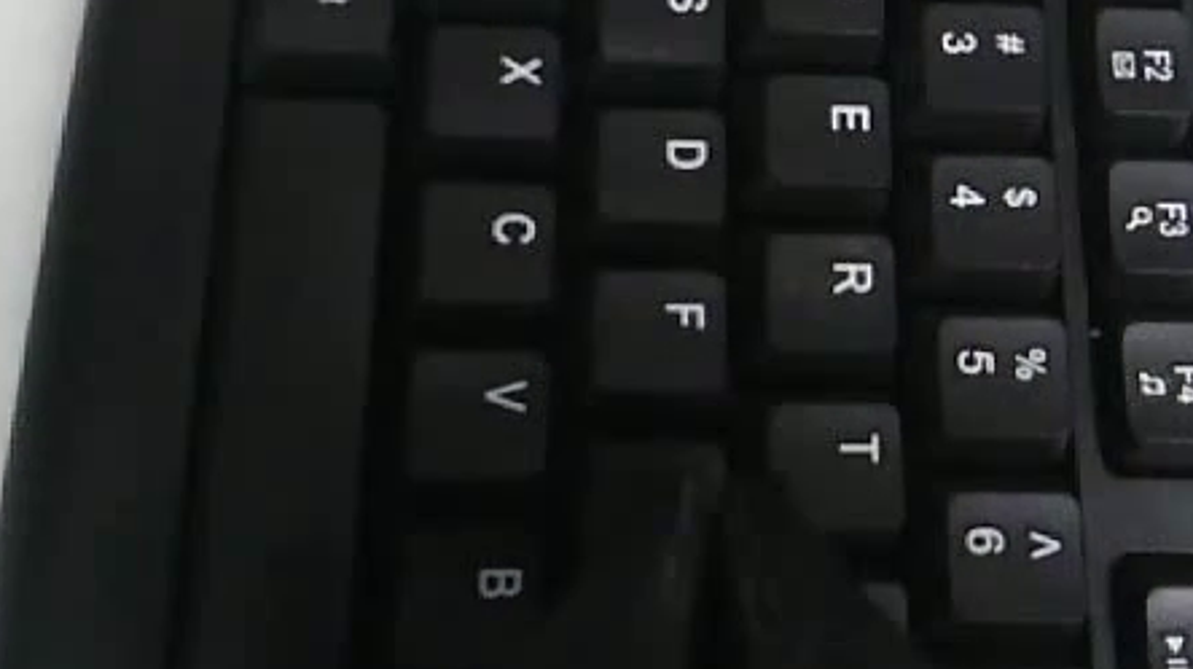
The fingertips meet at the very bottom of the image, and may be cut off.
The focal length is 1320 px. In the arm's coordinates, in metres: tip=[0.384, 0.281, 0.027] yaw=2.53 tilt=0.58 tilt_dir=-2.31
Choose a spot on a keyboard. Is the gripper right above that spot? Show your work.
Keyboard: pixel (745, 76)
Spot straight below the gripper: (694, 629)
Error right in the picture ≈ 0.006 m
Error up in the picture ≈ 0.061 m
Picture right, in the arm's axes = (cos(yaw), sin(yaw)) = (cos(2.53), sin(2.53)) = (-0.819, 0.574)
Picture up, in the arm's axes = (-sin(yaw), cos(yaw)) = (-0.574, -0.819)
Move = error right · picture right + error up · picture up = 0.006 · (-0.819, 0.574) + 0.061 · (-0.574, -0.819) = (-0.040, -0.047) m
New position = tip + move = (0.384, 0.281) + (-0.040, -0.047) = (0.344, 0.234) m
Distance to move = √((-0.040)² + (-0.047)²) = 0.062 m
Lined up (within 0.02 m)? 0.062 ≥ 0.02, so no
